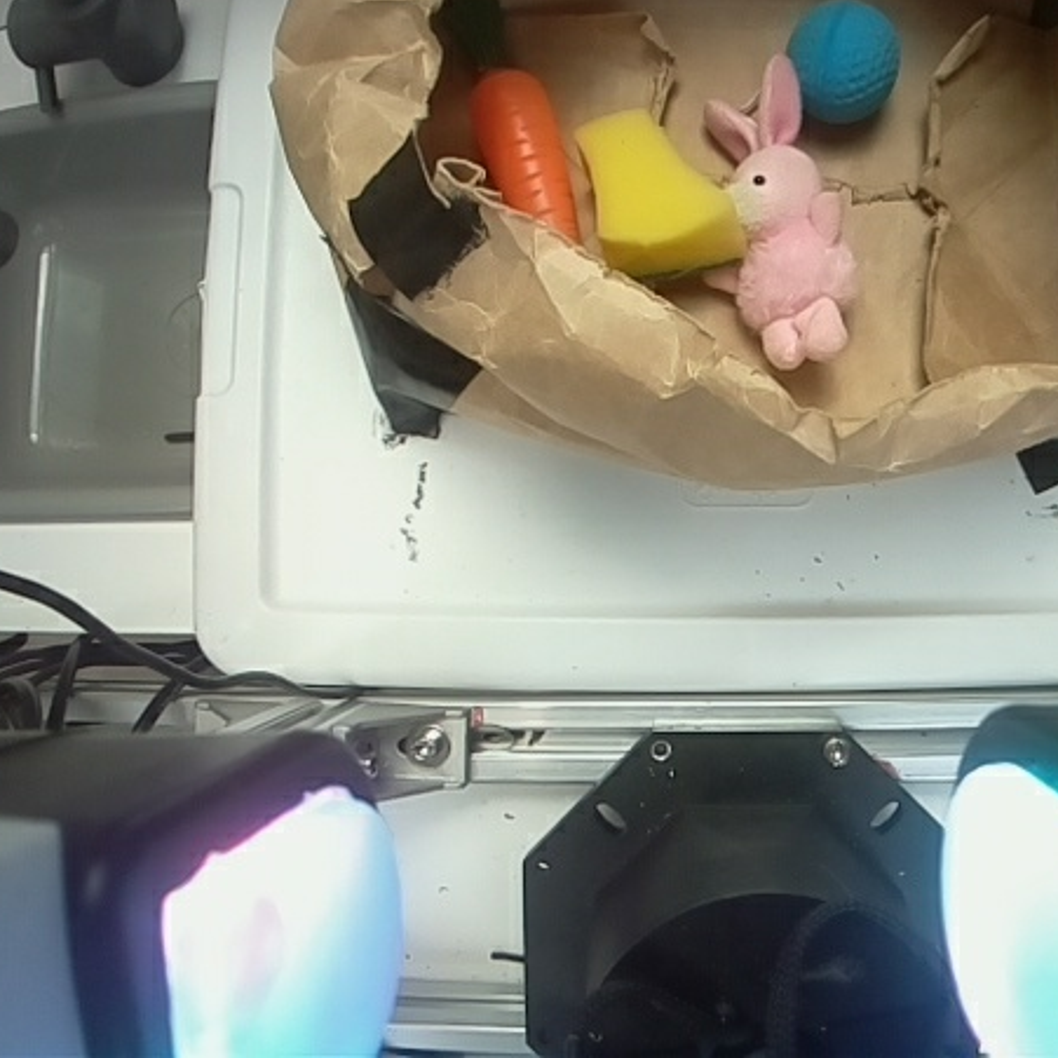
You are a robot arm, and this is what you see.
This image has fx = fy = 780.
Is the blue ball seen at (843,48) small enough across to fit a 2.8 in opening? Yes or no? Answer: Yes
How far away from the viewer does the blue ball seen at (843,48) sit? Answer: 25.1 cm
